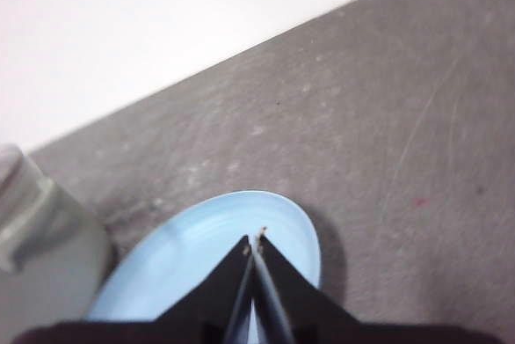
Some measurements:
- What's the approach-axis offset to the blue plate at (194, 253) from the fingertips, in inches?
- 7.3 in
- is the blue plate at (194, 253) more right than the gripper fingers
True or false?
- False
